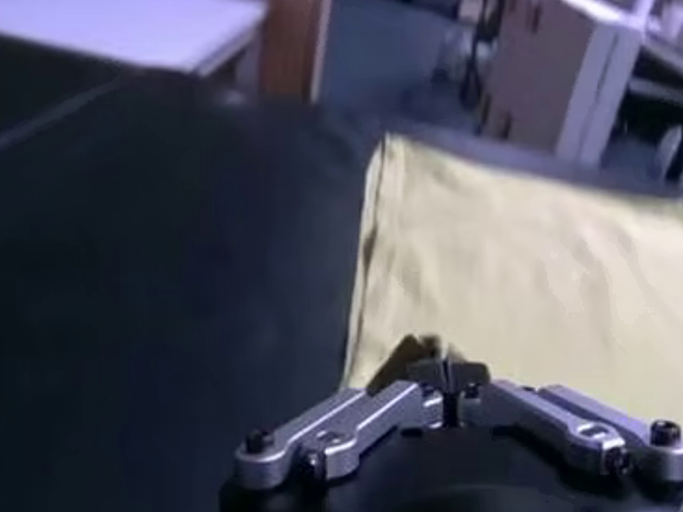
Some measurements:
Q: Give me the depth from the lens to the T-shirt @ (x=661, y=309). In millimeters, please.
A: 429 millimeters
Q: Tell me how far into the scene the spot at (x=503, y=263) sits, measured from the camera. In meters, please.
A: 0.451 meters
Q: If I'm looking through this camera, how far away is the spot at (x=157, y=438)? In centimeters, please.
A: 28.2 centimeters
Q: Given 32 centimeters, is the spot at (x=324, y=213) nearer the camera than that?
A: No
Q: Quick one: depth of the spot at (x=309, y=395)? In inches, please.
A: 12.5 inches
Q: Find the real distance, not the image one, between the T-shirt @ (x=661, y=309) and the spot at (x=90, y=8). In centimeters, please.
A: 81.6 centimeters
